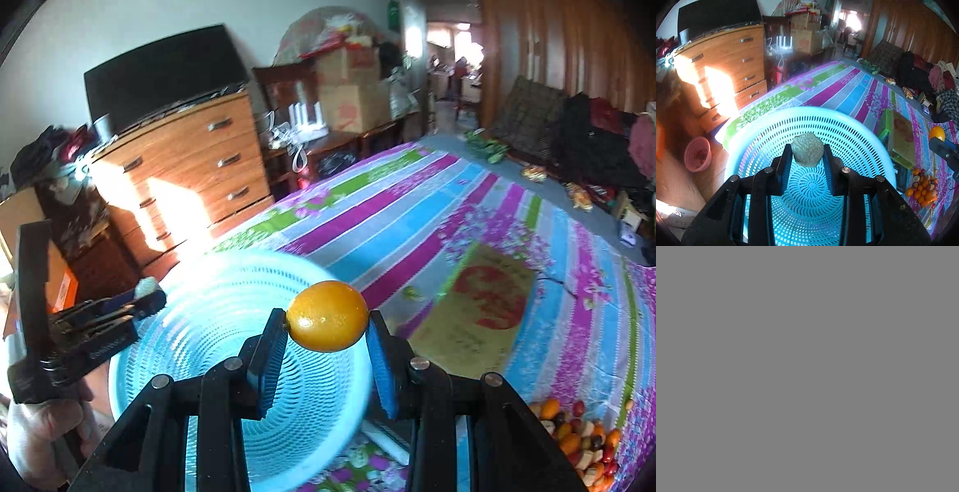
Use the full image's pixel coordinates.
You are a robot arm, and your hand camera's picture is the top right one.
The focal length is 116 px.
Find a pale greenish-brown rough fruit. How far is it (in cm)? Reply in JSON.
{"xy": [807, 149], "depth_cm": 10.3}
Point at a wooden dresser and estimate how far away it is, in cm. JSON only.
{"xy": [731, 65], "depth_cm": 70.5}
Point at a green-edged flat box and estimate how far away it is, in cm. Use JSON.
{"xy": [900, 138], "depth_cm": 27.1}
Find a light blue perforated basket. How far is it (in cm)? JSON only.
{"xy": [874, 139], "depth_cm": 24.7}
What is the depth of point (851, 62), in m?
1.027
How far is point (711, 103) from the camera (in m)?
0.707
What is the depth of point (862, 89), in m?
0.661
